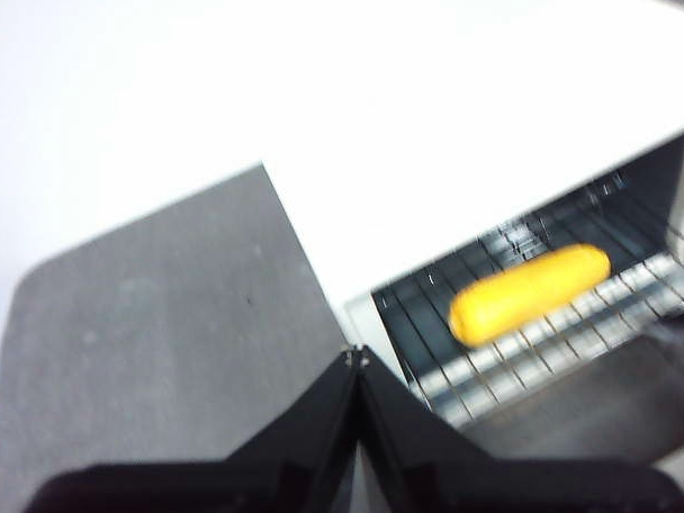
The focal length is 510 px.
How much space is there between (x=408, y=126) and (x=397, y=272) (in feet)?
0.470

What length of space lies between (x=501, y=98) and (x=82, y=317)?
0.595 meters

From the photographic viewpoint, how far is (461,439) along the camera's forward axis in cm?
8.4

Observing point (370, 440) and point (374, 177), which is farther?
point (374, 177)

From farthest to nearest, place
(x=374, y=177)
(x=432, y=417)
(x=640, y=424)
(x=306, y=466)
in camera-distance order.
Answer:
(x=640, y=424), (x=374, y=177), (x=432, y=417), (x=306, y=466)

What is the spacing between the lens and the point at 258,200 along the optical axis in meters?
0.748

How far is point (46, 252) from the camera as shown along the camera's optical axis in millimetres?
806

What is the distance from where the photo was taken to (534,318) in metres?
0.406

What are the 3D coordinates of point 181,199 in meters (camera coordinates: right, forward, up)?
(-0.251, 0.812, 0.089)

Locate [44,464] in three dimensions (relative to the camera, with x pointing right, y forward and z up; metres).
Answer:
(-0.316, 0.553, -0.221)

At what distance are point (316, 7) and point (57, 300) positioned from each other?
1.785 ft

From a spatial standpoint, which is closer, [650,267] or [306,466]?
[306,466]

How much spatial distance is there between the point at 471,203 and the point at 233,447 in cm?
33.6

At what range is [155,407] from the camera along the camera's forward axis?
55.8 centimetres

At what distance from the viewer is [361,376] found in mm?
110

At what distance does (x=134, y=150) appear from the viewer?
29.24 inches

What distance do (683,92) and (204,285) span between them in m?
0.543

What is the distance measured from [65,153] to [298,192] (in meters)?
0.483

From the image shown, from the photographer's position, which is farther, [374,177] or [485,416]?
[485,416]

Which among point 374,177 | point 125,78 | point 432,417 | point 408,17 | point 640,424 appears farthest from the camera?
point 408,17

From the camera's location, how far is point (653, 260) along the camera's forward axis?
41.4cm

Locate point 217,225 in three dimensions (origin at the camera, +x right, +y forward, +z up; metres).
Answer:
(-0.178, 0.739, 0.044)

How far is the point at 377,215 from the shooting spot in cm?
34.6
